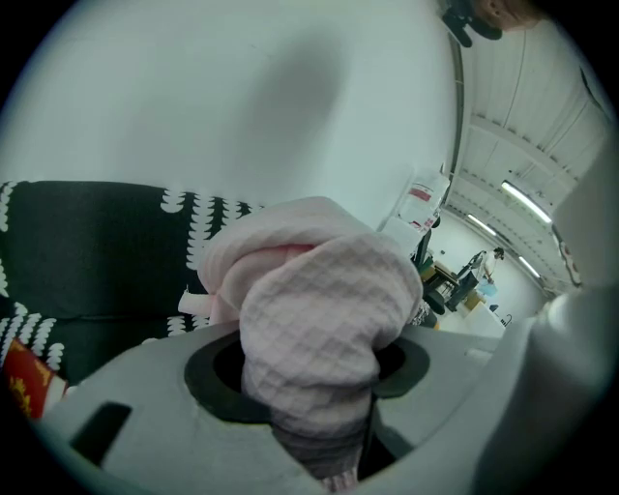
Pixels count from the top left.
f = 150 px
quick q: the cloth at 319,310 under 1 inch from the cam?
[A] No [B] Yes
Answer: [A]
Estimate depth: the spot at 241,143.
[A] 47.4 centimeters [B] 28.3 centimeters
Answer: [B]
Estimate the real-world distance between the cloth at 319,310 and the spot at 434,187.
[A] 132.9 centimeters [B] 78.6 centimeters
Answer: [A]
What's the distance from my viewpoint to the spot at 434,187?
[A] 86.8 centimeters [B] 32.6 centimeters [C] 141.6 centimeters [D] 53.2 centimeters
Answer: [A]
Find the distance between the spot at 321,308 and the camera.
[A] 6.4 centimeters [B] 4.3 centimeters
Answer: [A]
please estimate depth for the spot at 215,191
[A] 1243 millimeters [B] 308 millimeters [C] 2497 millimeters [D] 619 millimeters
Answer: [B]
